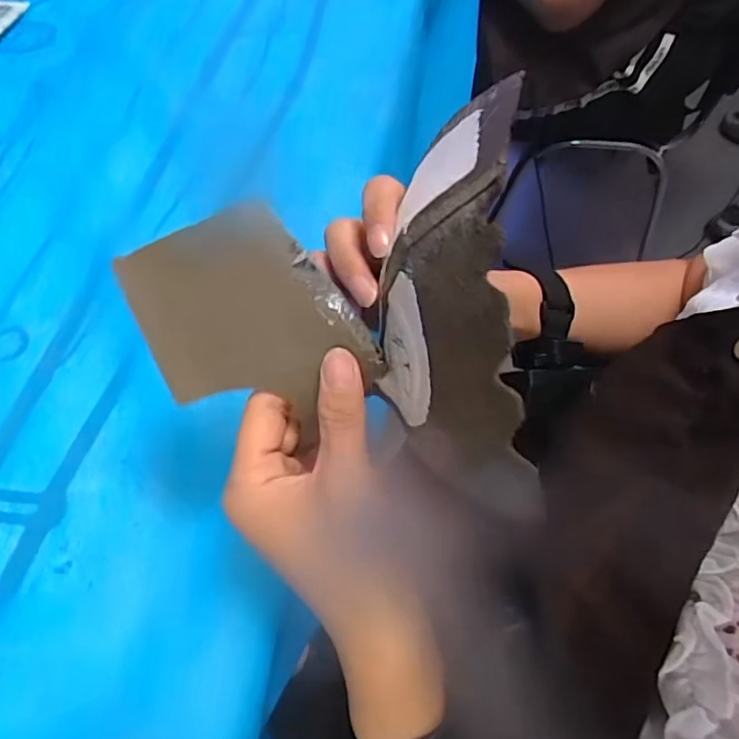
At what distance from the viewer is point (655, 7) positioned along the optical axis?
0.755 meters

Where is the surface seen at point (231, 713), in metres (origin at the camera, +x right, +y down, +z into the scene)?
(-0.067, 0.166, 0.274)

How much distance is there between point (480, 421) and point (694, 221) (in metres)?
1.554

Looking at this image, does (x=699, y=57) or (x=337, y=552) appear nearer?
(x=337, y=552)

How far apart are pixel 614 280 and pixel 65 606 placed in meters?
0.392

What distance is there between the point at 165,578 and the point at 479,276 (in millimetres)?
232

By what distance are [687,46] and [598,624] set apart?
896mm

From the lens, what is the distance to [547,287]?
37.0cm

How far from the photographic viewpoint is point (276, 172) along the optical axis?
0.494 metres

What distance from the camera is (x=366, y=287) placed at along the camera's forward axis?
0.852ft

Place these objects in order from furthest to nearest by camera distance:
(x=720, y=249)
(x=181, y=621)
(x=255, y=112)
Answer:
(x=255, y=112), (x=720, y=249), (x=181, y=621)

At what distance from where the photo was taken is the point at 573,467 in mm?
301

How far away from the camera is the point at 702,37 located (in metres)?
0.813

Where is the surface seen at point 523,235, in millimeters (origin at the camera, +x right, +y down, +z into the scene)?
(335, -291, 1235)

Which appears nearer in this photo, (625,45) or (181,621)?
(181,621)

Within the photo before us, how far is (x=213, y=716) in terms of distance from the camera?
27.1cm

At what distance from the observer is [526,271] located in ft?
1.209

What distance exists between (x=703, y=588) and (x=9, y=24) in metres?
0.780

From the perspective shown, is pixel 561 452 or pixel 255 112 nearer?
pixel 561 452

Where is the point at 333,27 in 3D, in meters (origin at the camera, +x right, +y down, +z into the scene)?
(-0.037, -0.349, 0.579)

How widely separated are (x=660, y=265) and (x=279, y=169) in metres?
0.318

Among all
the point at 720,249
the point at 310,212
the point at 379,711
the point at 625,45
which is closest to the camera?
the point at 379,711

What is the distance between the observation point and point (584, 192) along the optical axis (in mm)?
1397
